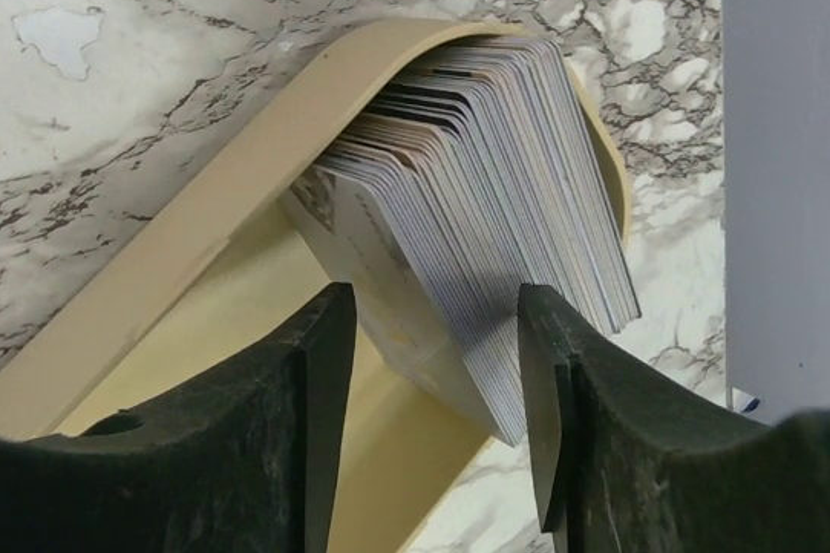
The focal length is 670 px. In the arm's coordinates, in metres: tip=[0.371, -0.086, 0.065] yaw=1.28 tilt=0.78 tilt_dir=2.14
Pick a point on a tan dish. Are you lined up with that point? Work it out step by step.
Tan dish: at (164, 282)
Going straight down, the gripper lands at: (438, 296)
Error right in the image: about -0.053 m
Error up in the image: about 0.010 m
Image right, in the arm's axes = (cos(yaw), sin(yaw)) = (cos(1.28), sin(1.28)) = (0.287, 0.958)
Image up, in the arm's axes = (-sin(yaw), cos(yaw)) = (-0.958, 0.287)
Move = error right * image right + error up * image up = -0.053 * (0.287, 0.958) + 0.010 * (-0.958, 0.287) = (-0.025, -0.048) m
Goal = tip + move = (0.371, -0.086) + (-0.025, -0.048) = (0.346, -0.134) m
Length of the move = sqrt((-0.025)^2 + (-0.048)^2) = 0.054 m
Lined up (within 0.02 m)? 0.054 >= 0.02, so no
